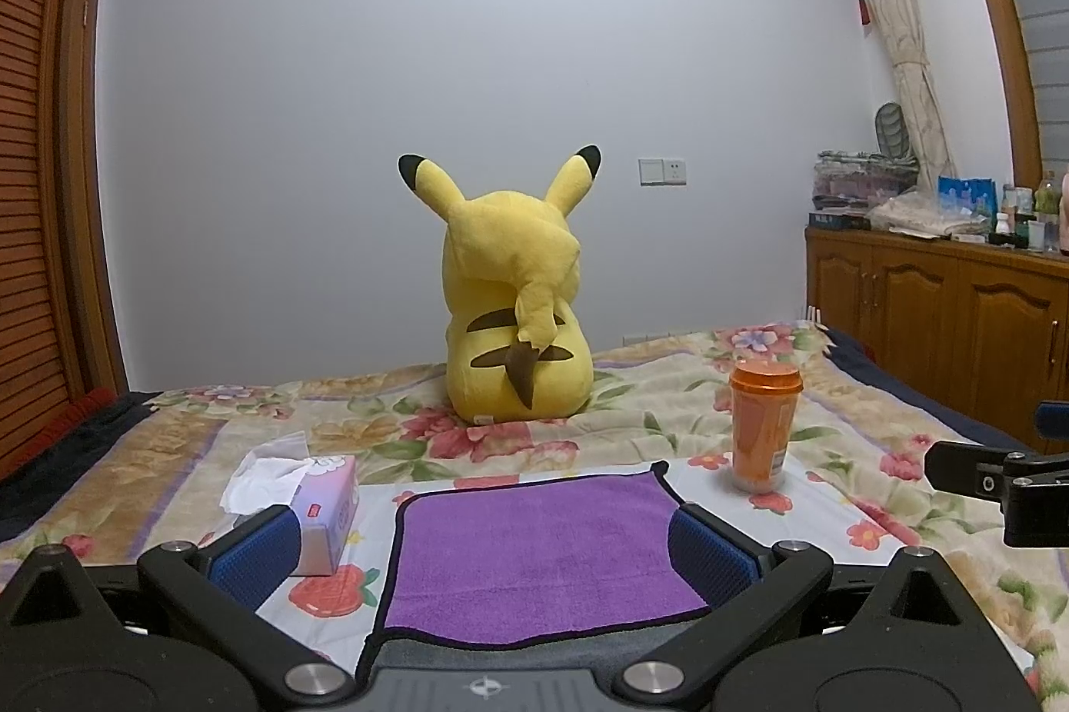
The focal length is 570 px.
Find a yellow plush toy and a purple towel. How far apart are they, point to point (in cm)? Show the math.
Yellow plush toy: at (519, 354), depth ≈ 83.0 cm
Purple towel: at (523, 562), depth ≈ 48.9 cm
Difference in the image plane ≈ 19.8 cm
Depth difference = 83.0 - 48.9 = 34.1 cm
Total distance = √(difference in the image plane² + depth difference²) = √(19.8² + 34.1²) = 39.4 cm
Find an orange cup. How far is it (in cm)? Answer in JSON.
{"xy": [767, 388], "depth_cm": 53.6}
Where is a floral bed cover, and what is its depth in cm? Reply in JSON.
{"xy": [660, 402], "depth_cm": 91.1}
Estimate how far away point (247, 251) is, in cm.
177.0
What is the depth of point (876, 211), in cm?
148.3
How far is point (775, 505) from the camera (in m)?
0.543
